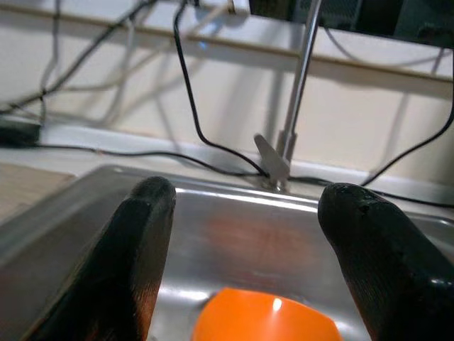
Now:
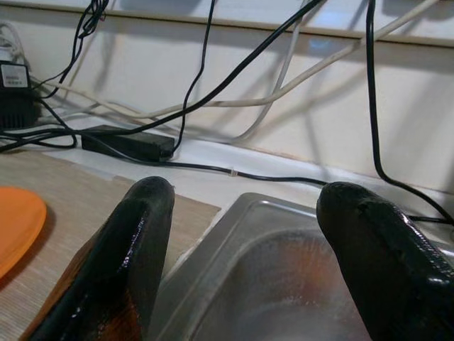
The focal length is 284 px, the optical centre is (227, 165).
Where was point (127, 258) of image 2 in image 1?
on the gripper
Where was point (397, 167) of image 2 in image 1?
[228, 138]
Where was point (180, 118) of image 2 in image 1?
[39, 104]
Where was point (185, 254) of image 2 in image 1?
[29, 206]
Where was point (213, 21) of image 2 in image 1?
[62, 16]
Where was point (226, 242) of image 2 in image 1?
[72, 197]
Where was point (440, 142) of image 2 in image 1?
[253, 116]
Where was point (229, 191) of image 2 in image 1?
[90, 165]
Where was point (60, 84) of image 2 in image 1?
out of view
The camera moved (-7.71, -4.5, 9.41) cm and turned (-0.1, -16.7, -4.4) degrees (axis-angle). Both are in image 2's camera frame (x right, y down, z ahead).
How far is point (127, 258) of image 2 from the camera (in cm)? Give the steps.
Same point in image 1: it moves with the camera, so can't triangulate
Depth by eye ~ 6.0 cm
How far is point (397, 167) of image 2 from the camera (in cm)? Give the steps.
Same point in image 1: (228, 138)
Lens distortion: small
Corrected for the turn = (228, 138) rotated by (0.1, 16.7, 4.4) degrees = (315, 140)
Parallax in x = 315 - 397 = -82 px
Pixels from centre = 315 - 227 = 88 px
Depth = (focal length * move right - pixels from centre * move ahead) / parallax = (284 * (-7.71) - 88 * 9.41) / (-82) = (-2189.64 - 828.08) / (-82) = -3017.72 / (-82) = 36.8 cm
